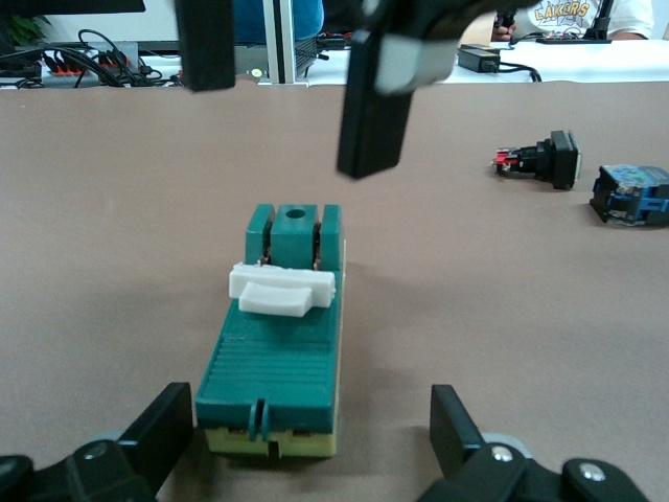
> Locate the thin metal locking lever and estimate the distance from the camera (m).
no thin metal locking lever in this image
